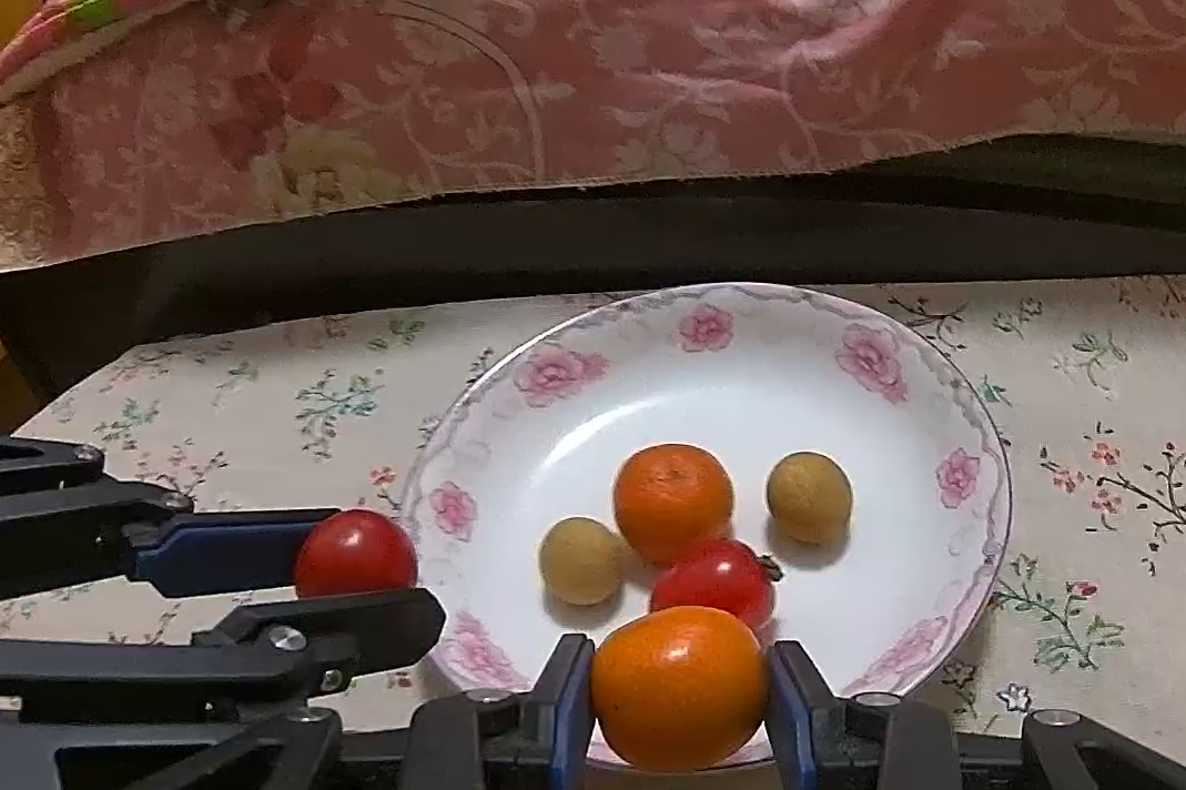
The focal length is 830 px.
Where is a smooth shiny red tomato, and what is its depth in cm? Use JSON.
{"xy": [712, 579], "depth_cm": 21.8}
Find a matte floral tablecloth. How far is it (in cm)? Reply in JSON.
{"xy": [1167, 496], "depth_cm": 24.6}
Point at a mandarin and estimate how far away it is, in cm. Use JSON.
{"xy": [679, 687], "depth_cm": 13.4}
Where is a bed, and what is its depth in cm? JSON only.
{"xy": [723, 30], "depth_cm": 28.1}
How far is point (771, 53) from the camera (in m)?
0.28
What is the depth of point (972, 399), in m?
0.24
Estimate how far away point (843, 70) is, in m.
0.28
